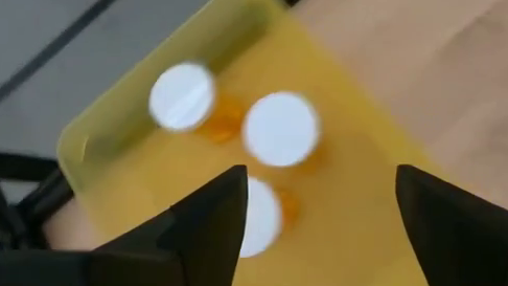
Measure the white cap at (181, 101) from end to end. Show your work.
True size ≈ 4.4 cm
Edge pixels: (181, 63), (181, 130)
Apparent size = 130 - 63 = 67 px
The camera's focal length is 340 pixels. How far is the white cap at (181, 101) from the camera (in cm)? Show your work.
Depth = focal length · true size / apparent size = 340 · 4.4 / 67 = 22.3 cm
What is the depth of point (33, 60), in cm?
136.6
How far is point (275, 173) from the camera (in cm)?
26.2
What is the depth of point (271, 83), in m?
0.278
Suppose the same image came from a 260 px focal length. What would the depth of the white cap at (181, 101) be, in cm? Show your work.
Depth = focal length · true size / apparent size = 260 · 4.4 / 67 = 17.1 cm
